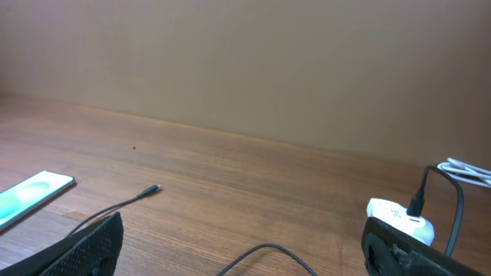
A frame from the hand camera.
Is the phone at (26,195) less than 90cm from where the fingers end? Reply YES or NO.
YES
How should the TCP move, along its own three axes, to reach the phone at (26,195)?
32.7cm left, then 16.3cm down, then 22.6cm forward
